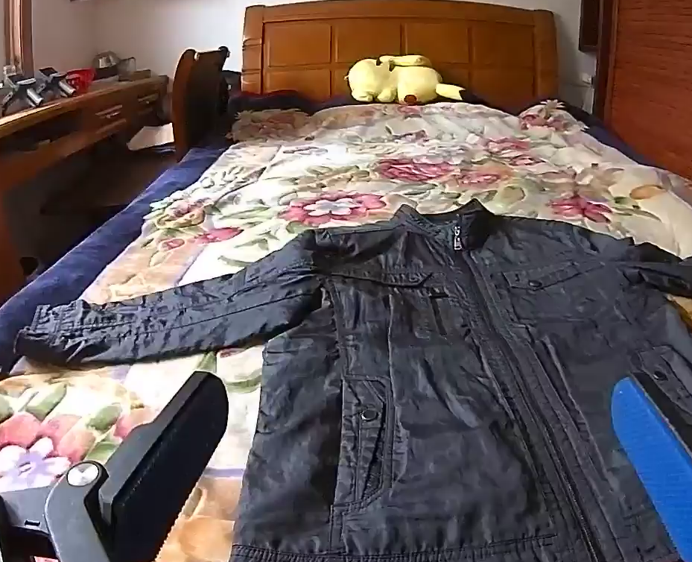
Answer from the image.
- The wooden headboard at (400, 36) — depth in centimetres? Answer in a sentence.
- It's 184.0 centimeters away.
- how far away is pixel (386, 314) from the camera in this shot
[centimetres] Tell me briefly.
- Roughly 55.0 centimeters.
- Which is the closer of the two, pixel (289, 552) or the yellow plush toy at (400, 79)? Answer in a sentence.
- Pixel (289, 552) is in front.
- Measure the straight-line distance from the yellow plush toy at (400, 79) to the dark navy zip jacket at (452, 405). [centimetres] Tell me briefly.
- 163.4 centimeters or so.
- Quick one: depth of the chair at (199, 100) in centimetres? Answer in a sentence.
- It's roughly 145.7 centimeters from the lens.
- The dark navy zip jacket at (452, 405) — depth in centimetres? Answer in a sentence.
- Its depth is about 39.4 centimeters.
